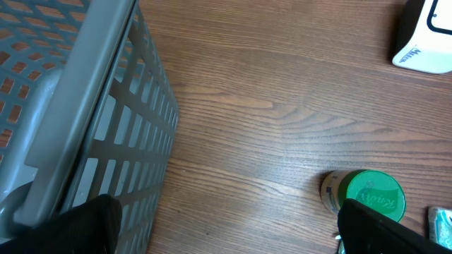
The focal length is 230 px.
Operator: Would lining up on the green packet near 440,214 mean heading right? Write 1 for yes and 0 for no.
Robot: 1
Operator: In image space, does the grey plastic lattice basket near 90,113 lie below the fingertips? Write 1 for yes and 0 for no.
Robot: 0
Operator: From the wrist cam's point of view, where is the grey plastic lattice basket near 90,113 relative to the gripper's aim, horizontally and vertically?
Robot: left: 0.050 meters and up: 0.039 meters
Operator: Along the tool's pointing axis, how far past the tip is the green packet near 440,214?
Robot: about 0.153 meters
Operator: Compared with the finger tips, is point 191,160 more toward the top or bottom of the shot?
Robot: top
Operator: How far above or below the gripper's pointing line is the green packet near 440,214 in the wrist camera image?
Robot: down: 0.167 meters
